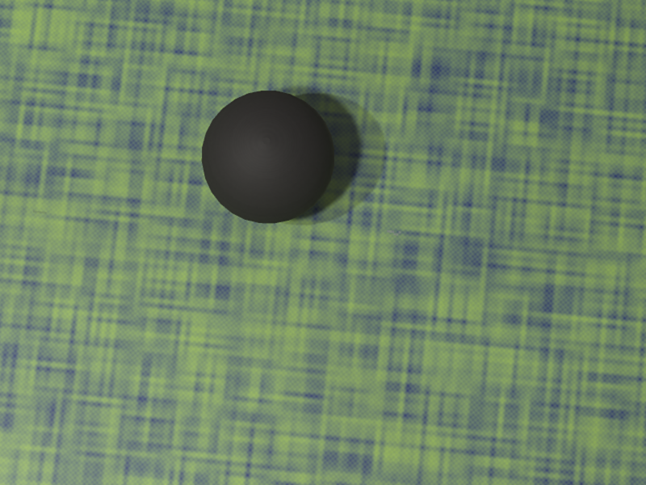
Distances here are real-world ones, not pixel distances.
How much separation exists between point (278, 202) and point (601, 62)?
4.35 inches

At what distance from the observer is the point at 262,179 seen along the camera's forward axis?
2.027ft

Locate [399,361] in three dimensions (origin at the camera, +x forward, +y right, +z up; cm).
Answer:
(64.3, 2.2, -3.4)

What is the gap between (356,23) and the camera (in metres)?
0.663

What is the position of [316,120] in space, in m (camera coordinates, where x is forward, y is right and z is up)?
(0.627, -0.002, 0.034)

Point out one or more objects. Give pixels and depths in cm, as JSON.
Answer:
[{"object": "ball", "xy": [268, 157], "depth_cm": 61.6}]

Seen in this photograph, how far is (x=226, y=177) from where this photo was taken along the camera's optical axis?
2.040 feet

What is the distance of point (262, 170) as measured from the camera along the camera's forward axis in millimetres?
617

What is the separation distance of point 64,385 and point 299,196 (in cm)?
8.9

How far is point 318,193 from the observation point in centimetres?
62.9

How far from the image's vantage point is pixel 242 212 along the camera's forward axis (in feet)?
2.061

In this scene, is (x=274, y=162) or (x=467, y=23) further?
(x=467, y=23)

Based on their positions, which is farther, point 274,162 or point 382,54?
point 382,54

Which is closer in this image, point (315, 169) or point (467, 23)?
point (315, 169)

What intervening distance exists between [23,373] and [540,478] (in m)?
0.151

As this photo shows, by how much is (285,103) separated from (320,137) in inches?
0.53

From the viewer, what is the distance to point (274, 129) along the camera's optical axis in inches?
24.33

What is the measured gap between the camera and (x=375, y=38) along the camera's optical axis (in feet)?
2.172
